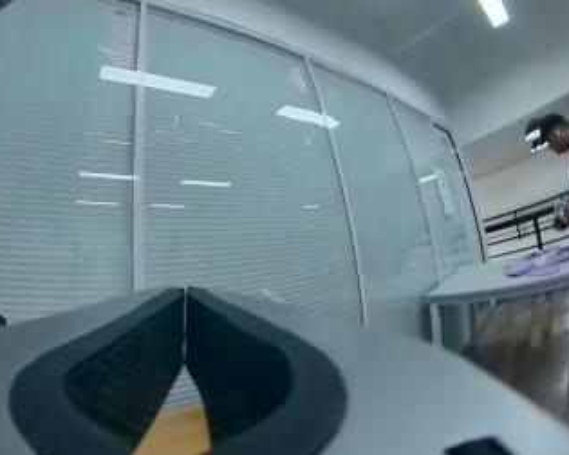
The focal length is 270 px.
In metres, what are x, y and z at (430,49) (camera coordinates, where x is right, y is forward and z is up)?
(1.760, 2.662, 1.793)

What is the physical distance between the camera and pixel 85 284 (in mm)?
624

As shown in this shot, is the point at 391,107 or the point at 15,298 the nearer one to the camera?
the point at 15,298

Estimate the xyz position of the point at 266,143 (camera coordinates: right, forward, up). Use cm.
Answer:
(-6.6, 114.4, 35.3)

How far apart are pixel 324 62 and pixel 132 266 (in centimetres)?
161.2

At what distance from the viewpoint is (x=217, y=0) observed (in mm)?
1111

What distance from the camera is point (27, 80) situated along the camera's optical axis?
0.512 metres

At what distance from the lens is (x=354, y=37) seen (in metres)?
2.081

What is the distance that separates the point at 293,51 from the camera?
1.406m

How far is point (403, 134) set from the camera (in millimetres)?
2093

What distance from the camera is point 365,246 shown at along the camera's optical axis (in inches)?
58.16

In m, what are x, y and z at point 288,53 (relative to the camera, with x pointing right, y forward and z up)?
(0.075, 1.384, 0.966)

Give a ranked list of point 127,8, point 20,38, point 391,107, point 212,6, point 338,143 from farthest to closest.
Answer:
point 391,107
point 338,143
point 212,6
point 127,8
point 20,38

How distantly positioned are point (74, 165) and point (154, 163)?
0.846 ft

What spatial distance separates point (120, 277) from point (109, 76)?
0.684 meters

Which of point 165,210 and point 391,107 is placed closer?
point 165,210

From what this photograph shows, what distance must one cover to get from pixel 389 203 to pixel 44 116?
1.777 meters

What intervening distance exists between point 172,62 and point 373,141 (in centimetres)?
132.3

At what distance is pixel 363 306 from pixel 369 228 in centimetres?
39.1

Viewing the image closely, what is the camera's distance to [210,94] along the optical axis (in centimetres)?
98.6

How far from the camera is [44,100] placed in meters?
0.552

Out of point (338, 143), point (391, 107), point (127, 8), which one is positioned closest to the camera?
point (127, 8)

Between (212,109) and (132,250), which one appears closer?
(132,250)
